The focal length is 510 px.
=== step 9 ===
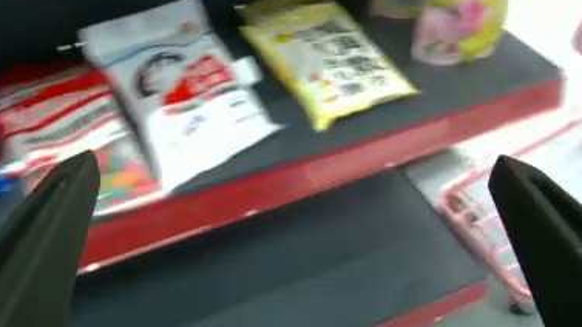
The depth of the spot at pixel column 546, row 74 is 66.0 cm.
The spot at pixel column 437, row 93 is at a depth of 61.9 cm.
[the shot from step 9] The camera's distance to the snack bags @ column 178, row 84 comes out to 53.6 cm.
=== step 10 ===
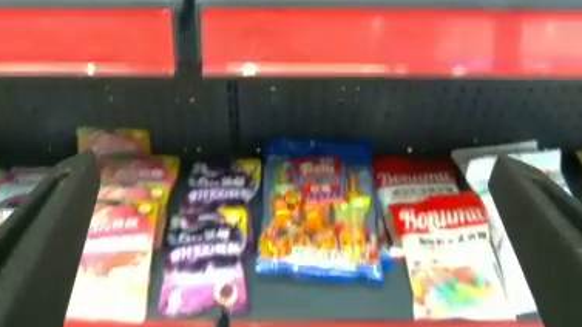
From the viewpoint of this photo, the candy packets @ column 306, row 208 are 68.6 cm away.
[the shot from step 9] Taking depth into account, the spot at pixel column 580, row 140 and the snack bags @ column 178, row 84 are 116.1 cm apart.
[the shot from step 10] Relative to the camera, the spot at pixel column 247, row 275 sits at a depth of 64.1 cm.
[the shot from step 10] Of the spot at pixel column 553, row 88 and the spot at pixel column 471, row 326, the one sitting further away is the spot at pixel column 553, row 88.
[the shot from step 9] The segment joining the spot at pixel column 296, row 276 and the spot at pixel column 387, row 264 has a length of 16.7 cm.
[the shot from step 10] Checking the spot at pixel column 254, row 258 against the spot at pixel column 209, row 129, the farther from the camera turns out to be the spot at pixel column 209, row 129.
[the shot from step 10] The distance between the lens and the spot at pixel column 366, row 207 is 69.8 cm.
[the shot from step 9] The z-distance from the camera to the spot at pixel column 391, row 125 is 57.5 cm.
